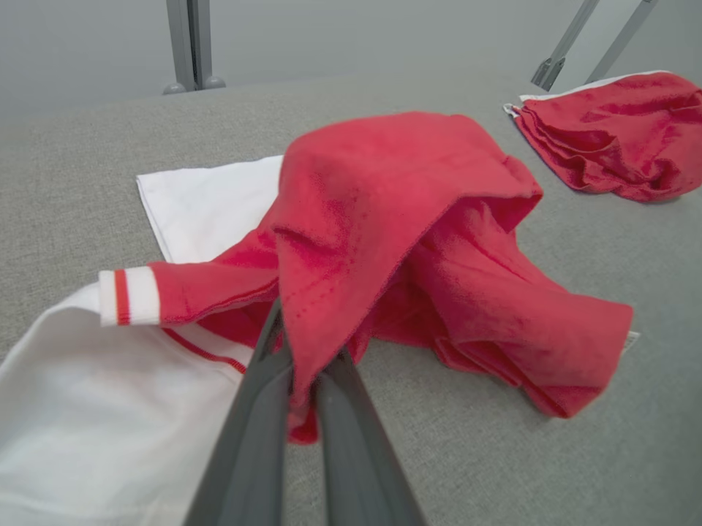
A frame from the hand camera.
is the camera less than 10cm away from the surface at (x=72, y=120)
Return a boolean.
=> False
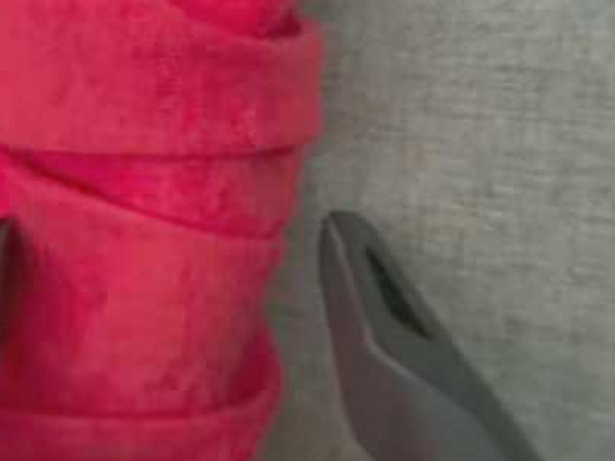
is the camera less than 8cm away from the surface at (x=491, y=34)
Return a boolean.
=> False
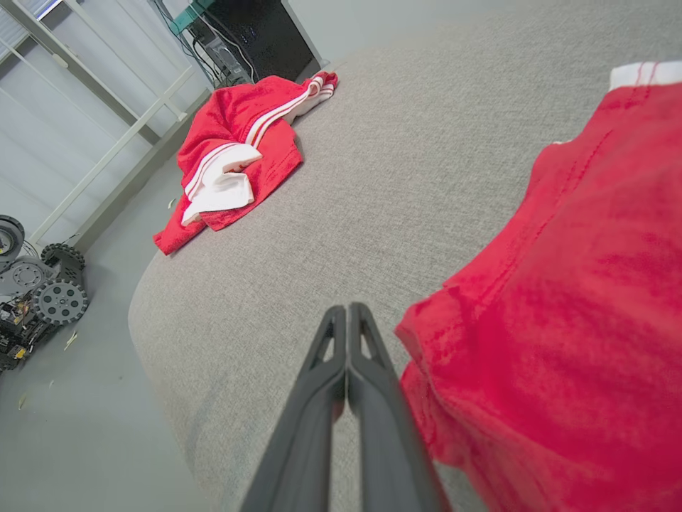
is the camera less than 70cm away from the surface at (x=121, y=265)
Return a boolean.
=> False
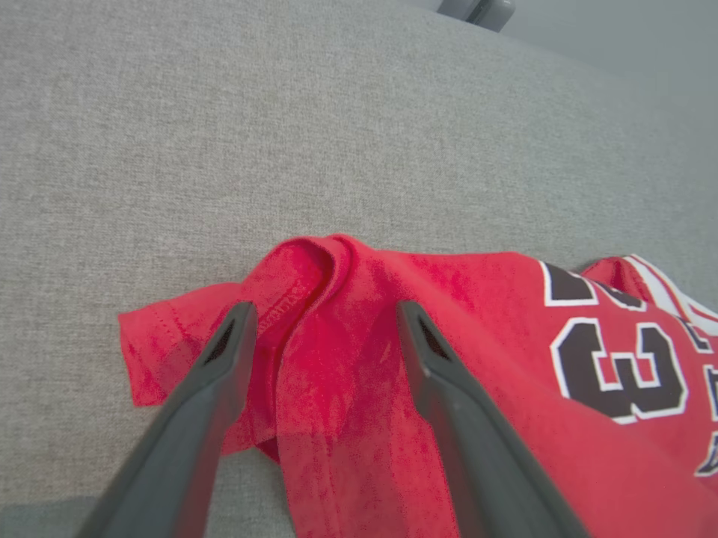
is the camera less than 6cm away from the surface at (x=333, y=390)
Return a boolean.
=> False
